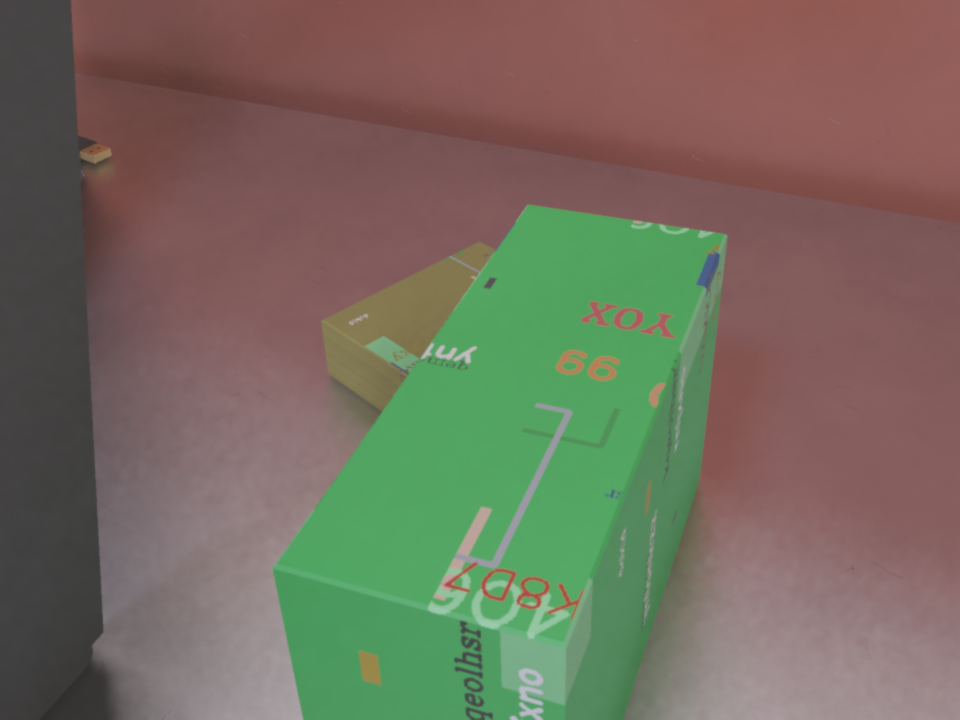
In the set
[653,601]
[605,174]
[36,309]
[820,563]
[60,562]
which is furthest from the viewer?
[605,174]

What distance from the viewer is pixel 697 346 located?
12.43 inches

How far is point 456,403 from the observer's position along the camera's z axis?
272mm

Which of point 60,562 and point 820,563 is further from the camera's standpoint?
point 820,563

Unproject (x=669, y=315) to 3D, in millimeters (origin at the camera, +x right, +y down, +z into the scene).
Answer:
(51, -12, 300)

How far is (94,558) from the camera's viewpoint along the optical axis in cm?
30.9

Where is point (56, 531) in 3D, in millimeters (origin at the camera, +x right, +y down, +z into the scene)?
(-107, 43, 282)

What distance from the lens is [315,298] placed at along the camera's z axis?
1.632 feet

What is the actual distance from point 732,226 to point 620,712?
11.59 inches

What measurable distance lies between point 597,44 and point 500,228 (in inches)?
4.63

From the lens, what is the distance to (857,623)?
0.34m

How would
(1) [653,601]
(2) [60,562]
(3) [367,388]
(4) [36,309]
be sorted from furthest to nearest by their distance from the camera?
(3) [367,388], (1) [653,601], (2) [60,562], (4) [36,309]

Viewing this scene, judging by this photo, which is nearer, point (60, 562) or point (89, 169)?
point (60, 562)

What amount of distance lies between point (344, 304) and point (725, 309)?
16.6cm

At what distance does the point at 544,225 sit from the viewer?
34.1 cm

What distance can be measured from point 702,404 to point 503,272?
8.4cm

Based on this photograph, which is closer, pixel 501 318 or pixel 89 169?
pixel 501 318

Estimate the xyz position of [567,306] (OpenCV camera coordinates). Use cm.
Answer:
(2.4, -1.5, 30.5)

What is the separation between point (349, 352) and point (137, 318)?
11.8 cm

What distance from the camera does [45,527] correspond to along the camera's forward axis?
0.906ft

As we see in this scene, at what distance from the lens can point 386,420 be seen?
26.7cm

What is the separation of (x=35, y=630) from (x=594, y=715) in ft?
0.49

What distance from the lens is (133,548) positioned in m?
0.38
